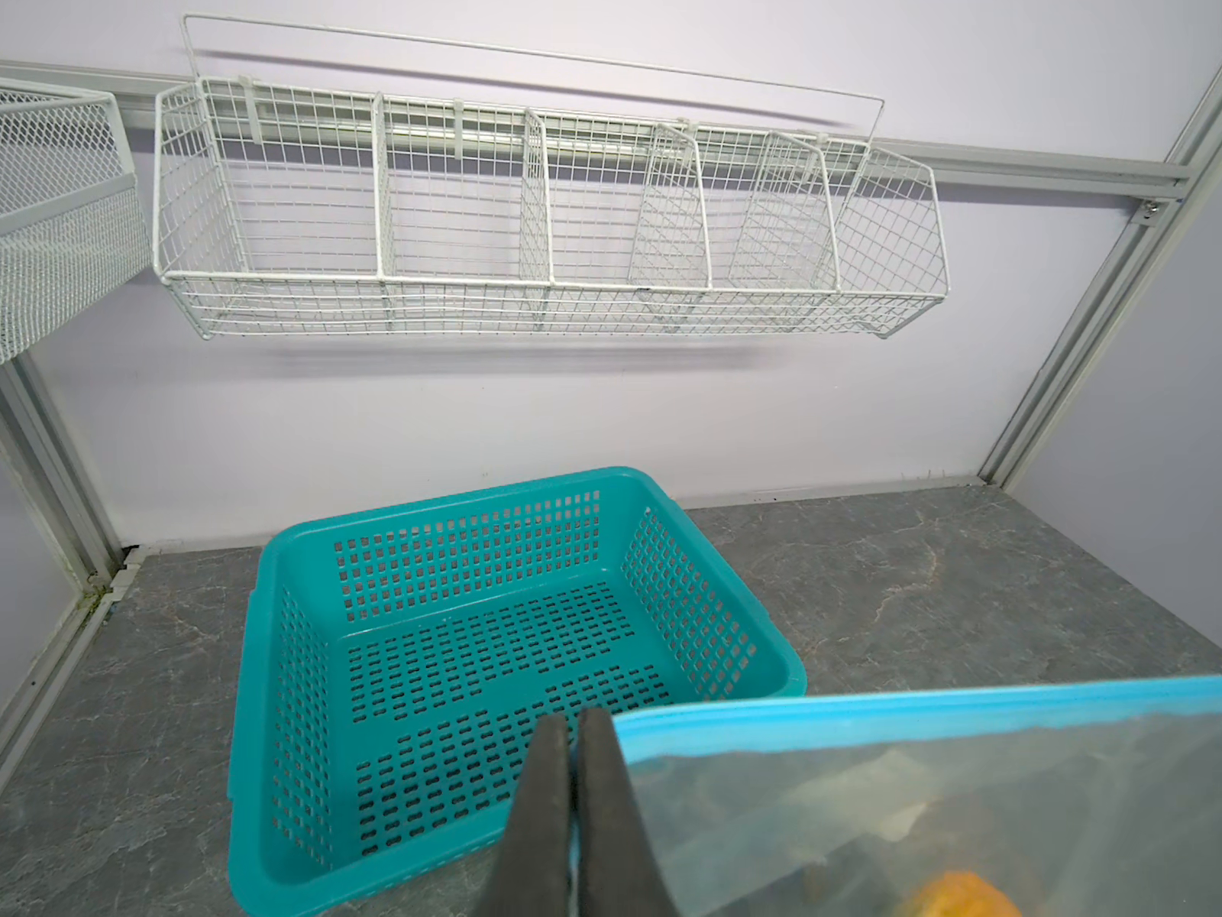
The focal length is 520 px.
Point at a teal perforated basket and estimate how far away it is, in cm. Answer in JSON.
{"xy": [443, 619], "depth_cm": 49.0}
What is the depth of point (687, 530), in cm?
46.5
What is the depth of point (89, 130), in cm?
33.8
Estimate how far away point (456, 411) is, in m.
0.56
